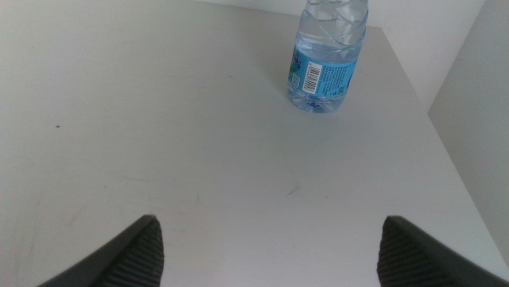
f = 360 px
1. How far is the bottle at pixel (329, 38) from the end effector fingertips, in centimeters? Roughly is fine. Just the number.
26
